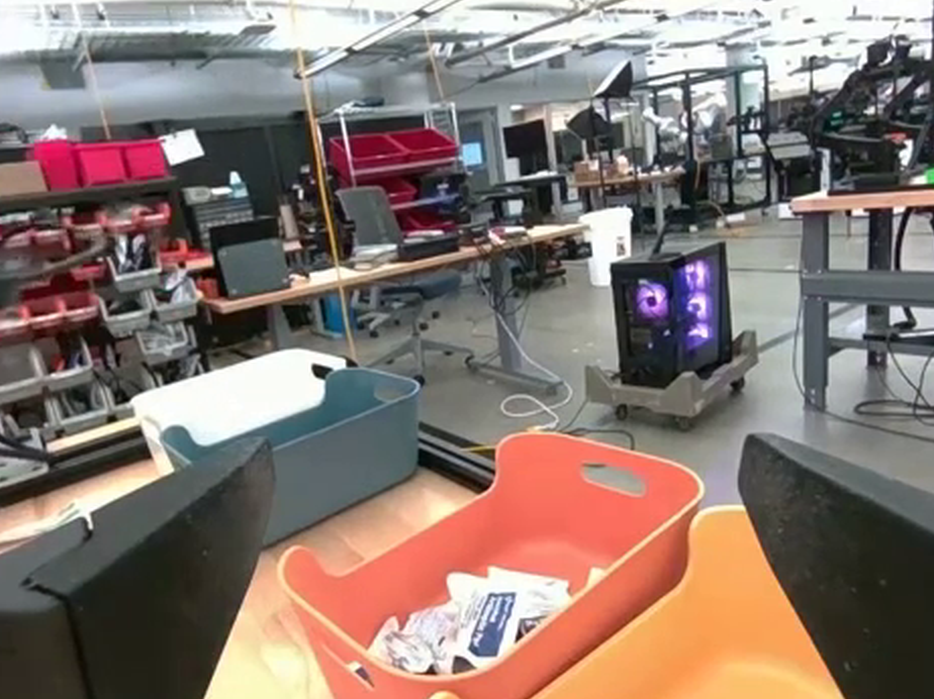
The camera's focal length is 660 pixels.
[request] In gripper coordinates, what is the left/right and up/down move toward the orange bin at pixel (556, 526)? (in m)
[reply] Right: 0.066 m and down: 0.208 m
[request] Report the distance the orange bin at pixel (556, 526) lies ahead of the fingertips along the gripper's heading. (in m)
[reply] 0.271 m
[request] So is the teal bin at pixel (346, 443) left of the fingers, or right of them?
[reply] Left
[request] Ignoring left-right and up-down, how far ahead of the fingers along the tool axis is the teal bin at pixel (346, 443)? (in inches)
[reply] 14.5 in
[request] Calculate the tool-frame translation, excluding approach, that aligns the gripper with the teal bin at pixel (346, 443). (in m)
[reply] Left: 0.087 m and down: 0.198 m
